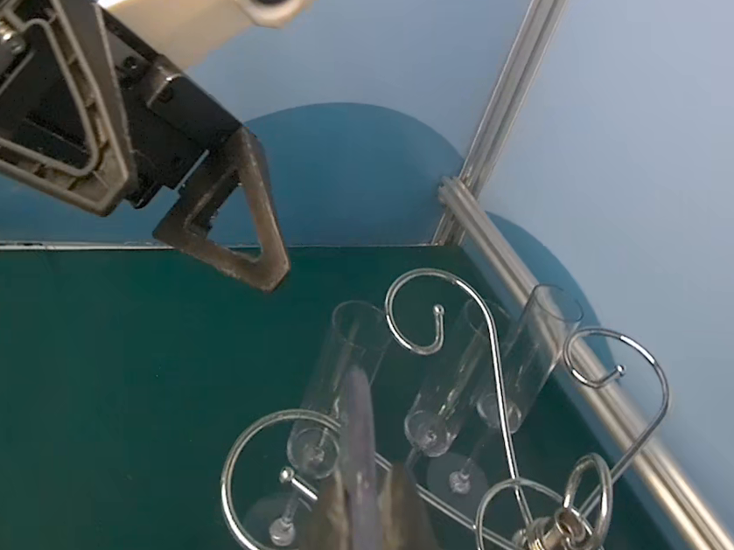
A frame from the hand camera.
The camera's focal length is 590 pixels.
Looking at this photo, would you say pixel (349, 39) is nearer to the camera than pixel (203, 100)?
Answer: No
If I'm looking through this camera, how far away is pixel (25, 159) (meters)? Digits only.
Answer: 0.188
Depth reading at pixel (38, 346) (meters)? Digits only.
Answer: 0.628
